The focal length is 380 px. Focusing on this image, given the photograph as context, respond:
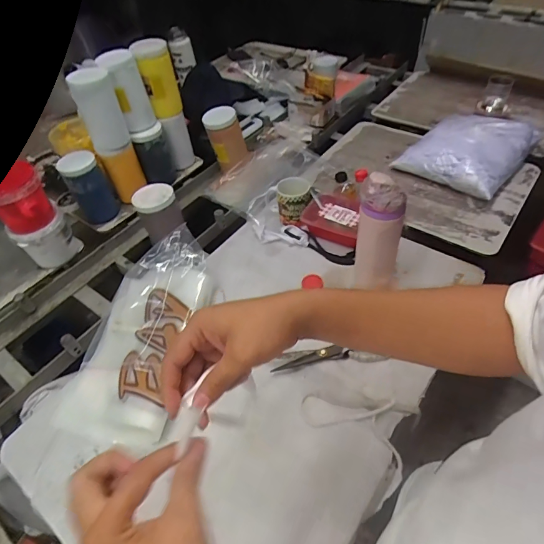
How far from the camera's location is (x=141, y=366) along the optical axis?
27.05 inches

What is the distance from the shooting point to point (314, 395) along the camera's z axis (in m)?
0.679

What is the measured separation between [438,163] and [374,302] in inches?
31.76

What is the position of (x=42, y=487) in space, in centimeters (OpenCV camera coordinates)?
(-37.1, 34.9, 62.2)

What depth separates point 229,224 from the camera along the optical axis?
1.000m

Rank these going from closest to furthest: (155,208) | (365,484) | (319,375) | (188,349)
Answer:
(188,349), (365,484), (319,375), (155,208)

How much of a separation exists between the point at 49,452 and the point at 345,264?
67.1 centimetres

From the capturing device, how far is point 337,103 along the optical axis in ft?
4.137

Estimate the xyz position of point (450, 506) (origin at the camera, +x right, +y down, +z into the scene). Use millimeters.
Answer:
(160, 210, 344)

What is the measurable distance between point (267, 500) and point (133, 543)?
1.288 feet

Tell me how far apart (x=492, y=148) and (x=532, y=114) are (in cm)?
45.1

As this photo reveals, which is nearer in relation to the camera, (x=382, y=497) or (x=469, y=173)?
(x=382, y=497)

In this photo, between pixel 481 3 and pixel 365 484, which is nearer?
pixel 365 484

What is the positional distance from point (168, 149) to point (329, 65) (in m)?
0.601

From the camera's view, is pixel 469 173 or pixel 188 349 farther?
pixel 469 173

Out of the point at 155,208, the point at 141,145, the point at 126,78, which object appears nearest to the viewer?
the point at 155,208

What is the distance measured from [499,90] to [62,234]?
1.340 metres

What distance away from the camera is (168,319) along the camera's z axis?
0.767 m

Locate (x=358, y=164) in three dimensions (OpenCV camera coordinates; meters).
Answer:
(0.252, -0.314, 1.123)

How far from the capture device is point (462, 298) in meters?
0.374

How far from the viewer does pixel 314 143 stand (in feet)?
4.102

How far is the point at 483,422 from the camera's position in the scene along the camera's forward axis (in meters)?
1.273

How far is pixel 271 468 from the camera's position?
0.604 meters
